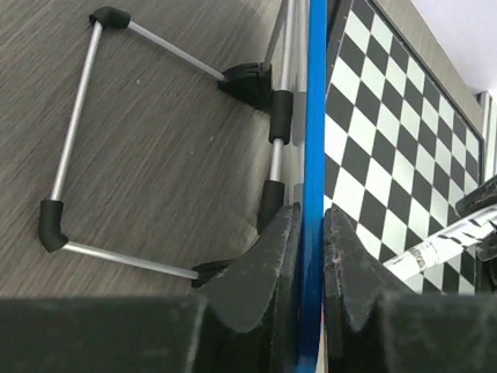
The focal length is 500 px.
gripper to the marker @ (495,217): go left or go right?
Confirmed: right.

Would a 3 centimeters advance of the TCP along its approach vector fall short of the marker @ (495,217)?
No

